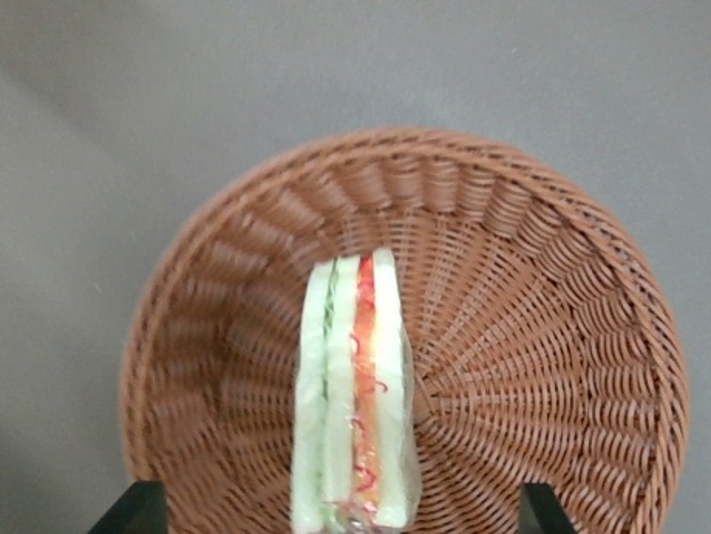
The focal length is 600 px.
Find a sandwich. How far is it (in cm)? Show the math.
Location: (350, 400)
Edge pixels: (294, 404), (412, 408)
Apparent size = √((412 - 294)² + (408 - 404)²) = 118 px
True size ≈ 5.2 cm
Distance = focal length · true size / apparent size = 600 · 5.2 / 118 = 26.4 cm
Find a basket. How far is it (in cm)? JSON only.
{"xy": [544, 336], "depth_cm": 34.4}
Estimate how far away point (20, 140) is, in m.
0.36
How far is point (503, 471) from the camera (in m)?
0.35
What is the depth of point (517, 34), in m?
0.35
